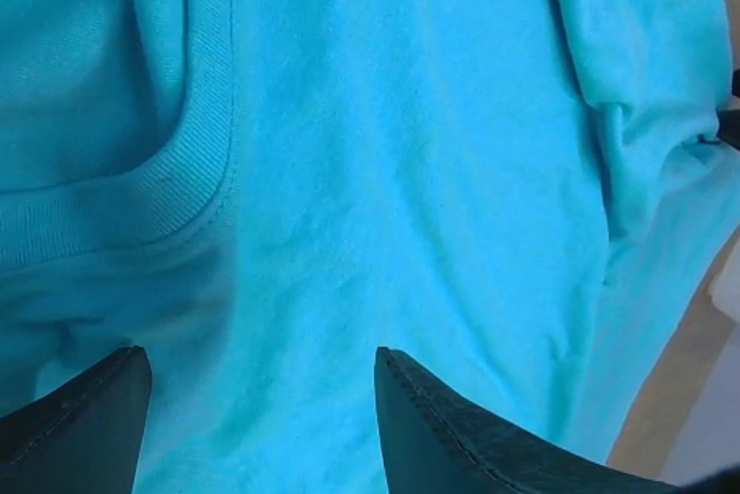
Q: Camera distance of the cloth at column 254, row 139 (centimeters)? Digits only.
A: 16.3
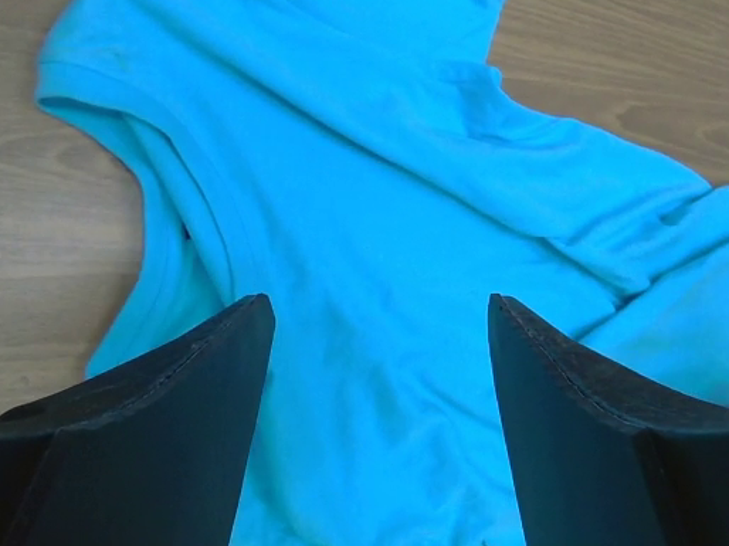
Q: Camera distance of the t-shirt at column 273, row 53 (centimeters)? Digits only.
A: 31.2
